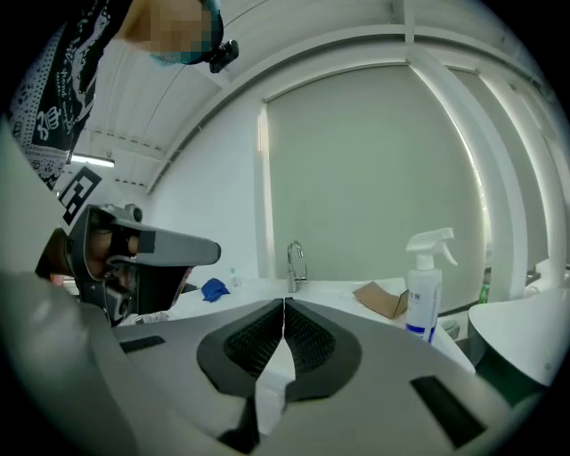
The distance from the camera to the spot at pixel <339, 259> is 0.766 m.
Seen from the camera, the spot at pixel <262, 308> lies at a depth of 0.088 m.
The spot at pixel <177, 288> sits 0.115 m from the camera.
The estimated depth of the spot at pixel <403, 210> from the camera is 0.604 m.
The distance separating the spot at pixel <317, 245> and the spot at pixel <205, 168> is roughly 1.372 m.
